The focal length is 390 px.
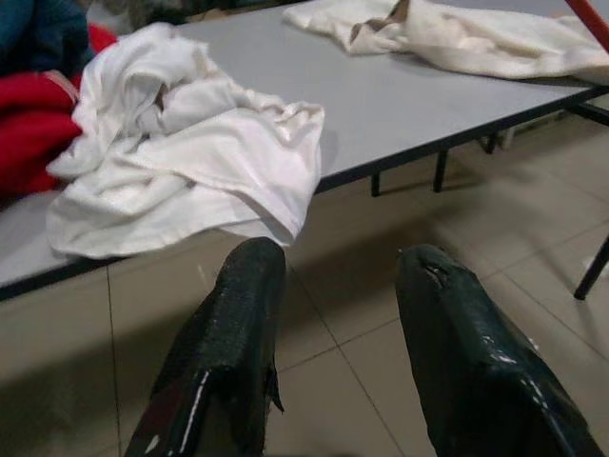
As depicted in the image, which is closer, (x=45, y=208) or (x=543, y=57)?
(x=45, y=208)

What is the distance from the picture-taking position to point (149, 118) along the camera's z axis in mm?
394

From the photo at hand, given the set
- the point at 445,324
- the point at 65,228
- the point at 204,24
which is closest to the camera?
the point at 445,324

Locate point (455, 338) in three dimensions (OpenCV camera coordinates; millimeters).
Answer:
(25, 18, 64)

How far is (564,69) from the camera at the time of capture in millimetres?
440

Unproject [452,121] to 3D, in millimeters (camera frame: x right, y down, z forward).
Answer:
(152, -114, 402)

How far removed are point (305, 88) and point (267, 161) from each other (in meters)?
0.207

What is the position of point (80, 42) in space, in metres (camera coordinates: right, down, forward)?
(-0.281, -0.236, 0.484)

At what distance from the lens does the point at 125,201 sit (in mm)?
309

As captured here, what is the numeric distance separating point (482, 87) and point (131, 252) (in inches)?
16.75

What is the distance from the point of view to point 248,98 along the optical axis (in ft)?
1.265

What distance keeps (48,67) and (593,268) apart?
1251 millimetres

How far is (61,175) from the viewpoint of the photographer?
1.108 feet

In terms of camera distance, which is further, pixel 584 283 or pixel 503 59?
pixel 584 283

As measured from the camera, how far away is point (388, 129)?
399 millimetres

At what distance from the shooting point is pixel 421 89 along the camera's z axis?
1.540 ft

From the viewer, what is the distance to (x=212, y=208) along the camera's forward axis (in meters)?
0.301

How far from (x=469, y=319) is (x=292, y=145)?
30.4cm

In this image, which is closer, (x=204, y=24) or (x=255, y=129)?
(x=255, y=129)

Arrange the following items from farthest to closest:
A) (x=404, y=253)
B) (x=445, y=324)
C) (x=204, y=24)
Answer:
(x=204, y=24) → (x=404, y=253) → (x=445, y=324)

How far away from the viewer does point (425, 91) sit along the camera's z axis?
463 millimetres

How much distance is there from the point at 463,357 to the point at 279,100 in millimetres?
377

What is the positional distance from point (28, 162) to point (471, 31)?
22.36 inches
